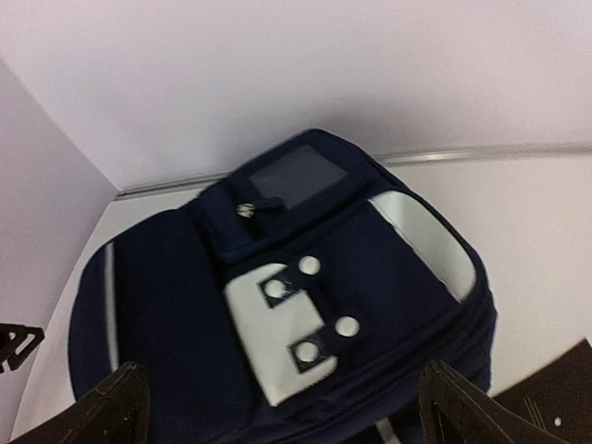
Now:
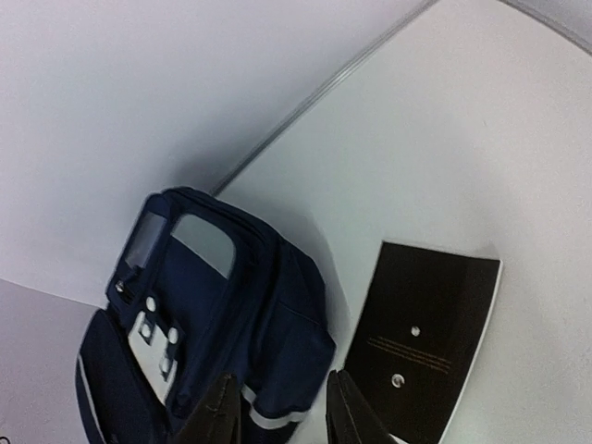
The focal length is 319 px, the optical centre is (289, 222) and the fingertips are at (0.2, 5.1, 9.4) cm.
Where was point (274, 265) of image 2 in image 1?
[485, 310]
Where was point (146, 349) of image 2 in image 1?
[263, 311]
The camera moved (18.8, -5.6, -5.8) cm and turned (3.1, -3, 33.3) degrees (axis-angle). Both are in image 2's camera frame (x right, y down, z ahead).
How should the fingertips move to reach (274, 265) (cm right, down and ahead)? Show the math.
In image 1: (485, 310)
Lens distortion: too large to triangulate
Estimated depth ≈ 25.8 cm
Right of the camera = (x − centre x) × depth / focal length = (274 − 289) × 25.8 / 319 = -1.2 cm
Down from the camera = (y − centre y) × depth / focal length = (265 − 222) × 25.8 / 319 = 3.5 cm
From the fingertips = (right, down, depth) − fingertips = (-1.2, 3.5, 25.8) − (0.2, 5.1, 9.4) = (-1.4, -1.6, 16.4) cm
Is that point where the fingertips would close? no
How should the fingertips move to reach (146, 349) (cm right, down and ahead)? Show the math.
In image 1: (263, 311)
Lens distortion: too large to triangulate
Estimated depth ≈ 29.8 cm
Right of the camera ≈ -15.2 cm
Down from the camera ≈ 13.4 cm
From the fingertips = (right, down, depth) − fingertips = (-15.2, 13.4, 29.8) − (0.2, 5.1, 9.4) = (-15.4, 8.3, 20.4) cm
Is that point where the fingertips would close? no
